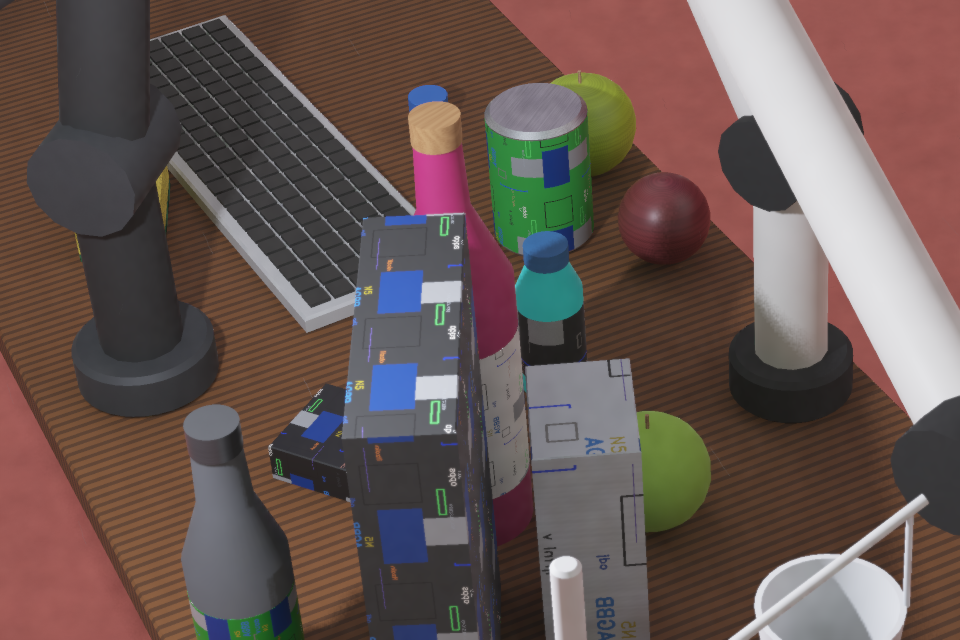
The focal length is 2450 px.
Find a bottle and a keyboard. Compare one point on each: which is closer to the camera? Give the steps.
Bottle: pixel (234, 541), depth ≈ 132.5 cm
Keyboard: pixel (270, 169), depth ≈ 188.5 cm
Depths: 132.5 < 188.5
Closer: bottle
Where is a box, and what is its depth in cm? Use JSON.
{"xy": [420, 436], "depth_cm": 119.8}
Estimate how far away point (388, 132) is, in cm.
194.7
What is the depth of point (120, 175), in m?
1.558
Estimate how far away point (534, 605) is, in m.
1.503
